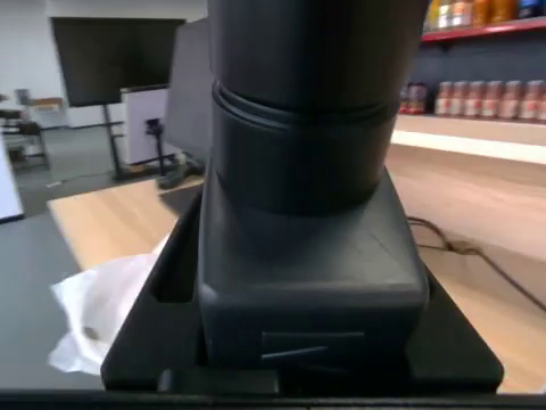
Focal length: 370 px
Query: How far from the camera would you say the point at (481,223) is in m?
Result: 0.570 m
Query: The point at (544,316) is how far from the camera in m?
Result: 0.404 m
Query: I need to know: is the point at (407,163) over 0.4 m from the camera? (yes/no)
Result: yes
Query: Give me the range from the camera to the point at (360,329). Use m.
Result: 0.063 m
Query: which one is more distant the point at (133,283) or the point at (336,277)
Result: the point at (133,283)
